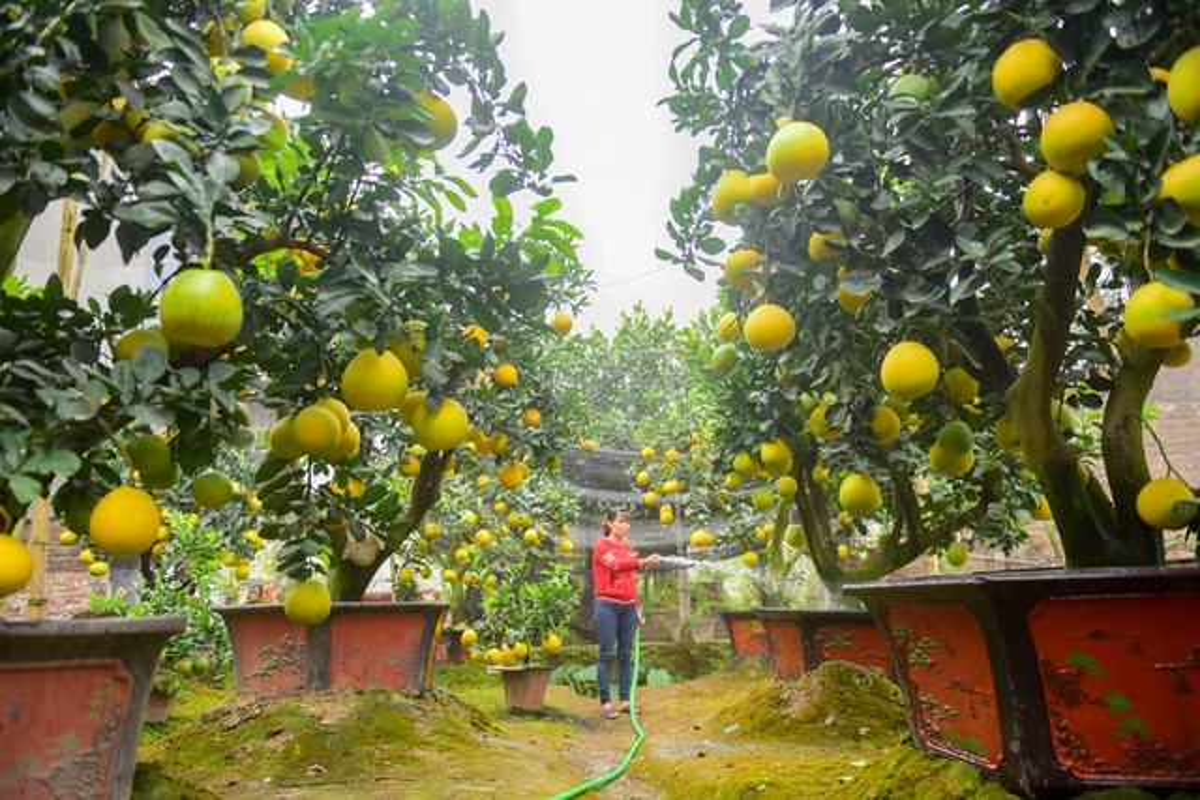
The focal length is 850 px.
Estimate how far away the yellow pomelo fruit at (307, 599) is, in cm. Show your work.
Endpoints: (284, 602), (332, 602)
Real size ≈ 11.4 cm
Size in pixels = 332 - 284 = 48 px
Distance from the camera = focal length · real size / size in pixels = 850 · 11.4 / 48 = 201.9 cm
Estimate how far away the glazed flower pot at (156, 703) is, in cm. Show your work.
Endpoints: (160, 688), (150, 724)
Real size ≈ 22.0 cm
Size in pixels = √((160 - 150)² + (724 - 688)²) = 37 px
Distance from the camera = focal length · real size / size in pixels = 850 · 22.0 / 37 = 505.4 cm
